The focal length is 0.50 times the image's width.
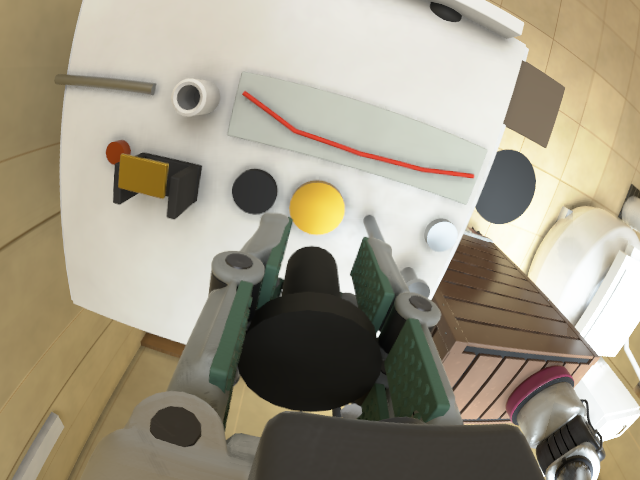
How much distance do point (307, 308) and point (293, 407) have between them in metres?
0.046

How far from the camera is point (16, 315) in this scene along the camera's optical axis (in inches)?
21.92

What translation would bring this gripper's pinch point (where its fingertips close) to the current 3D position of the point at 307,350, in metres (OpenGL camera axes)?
(-0.001, -0.011, 0.038)

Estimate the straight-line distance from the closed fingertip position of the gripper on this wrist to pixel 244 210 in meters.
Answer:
0.282

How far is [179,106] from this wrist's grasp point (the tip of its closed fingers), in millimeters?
281

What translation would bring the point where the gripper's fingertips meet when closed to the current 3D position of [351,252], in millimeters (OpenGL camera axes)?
(45, 7, -298)

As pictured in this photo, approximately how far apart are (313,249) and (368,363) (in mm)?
69

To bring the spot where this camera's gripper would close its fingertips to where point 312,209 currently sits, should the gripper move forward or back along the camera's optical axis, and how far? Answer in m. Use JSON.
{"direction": "forward", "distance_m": 0.259}

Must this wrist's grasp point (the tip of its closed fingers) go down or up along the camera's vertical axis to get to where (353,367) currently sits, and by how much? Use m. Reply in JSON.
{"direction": "down", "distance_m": 0.018}

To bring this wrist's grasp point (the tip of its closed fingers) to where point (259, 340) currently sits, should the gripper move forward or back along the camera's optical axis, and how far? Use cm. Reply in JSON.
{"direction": "back", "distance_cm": 4.0}

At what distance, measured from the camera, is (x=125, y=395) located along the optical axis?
4.049ft

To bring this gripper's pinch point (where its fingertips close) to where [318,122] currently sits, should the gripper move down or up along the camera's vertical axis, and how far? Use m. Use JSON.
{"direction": "up", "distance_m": 0.160}

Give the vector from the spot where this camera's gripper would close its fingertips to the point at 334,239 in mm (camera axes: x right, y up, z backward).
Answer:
(22, 24, -290)

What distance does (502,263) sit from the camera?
3.267 feet

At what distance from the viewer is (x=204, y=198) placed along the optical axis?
400mm

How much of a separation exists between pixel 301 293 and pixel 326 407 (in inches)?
1.83

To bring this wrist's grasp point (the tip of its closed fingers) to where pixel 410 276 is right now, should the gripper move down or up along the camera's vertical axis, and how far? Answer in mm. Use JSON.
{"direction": "down", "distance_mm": 25}

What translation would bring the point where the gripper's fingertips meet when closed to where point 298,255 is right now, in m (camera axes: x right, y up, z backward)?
(-0.007, 0.016, -0.018)

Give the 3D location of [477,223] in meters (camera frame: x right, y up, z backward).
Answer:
(0.712, 0.075, -1.338)

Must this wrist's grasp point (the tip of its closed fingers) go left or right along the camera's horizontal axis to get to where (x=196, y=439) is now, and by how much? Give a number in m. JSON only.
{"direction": "left", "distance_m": 0.016}
